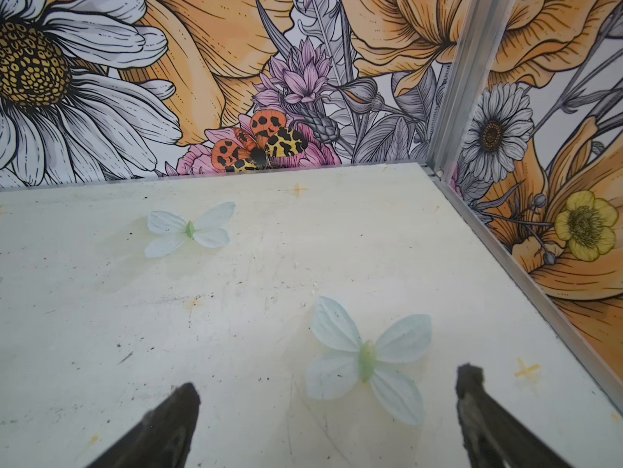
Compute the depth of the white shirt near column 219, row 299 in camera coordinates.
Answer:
not found
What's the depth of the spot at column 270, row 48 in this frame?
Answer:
roughly 351 millimetres
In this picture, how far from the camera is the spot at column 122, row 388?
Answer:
roughly 194 millimetres
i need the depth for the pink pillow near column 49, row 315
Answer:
not in this picture
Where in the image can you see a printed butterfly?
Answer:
column 366, row 360
